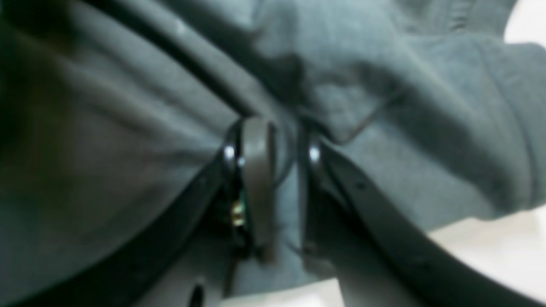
Give me the direct distance from point (49,59) to point (95,143). Answer in mm.
38 mm
Along the viewing direction, how far away is point (68,28)? Answer in mm.
123 mm
From the camera, how far is point (49,59)? Answer in mm.
121 mm
Camera distance of point (95,143)? Answer in mm.
119 mm
From where this photo was taken, how far away is point (178,119)? Answer in mm.
121 mm
Work out how far point (40,15) is from the camera's viewpoint. Answer in mm.
122 mm
Tell me how far it is between point (104,191) and point (68,28). Answer in mm.
67 mm
How far back from the lens is point (83,15)? Answer in mm.
123 mm
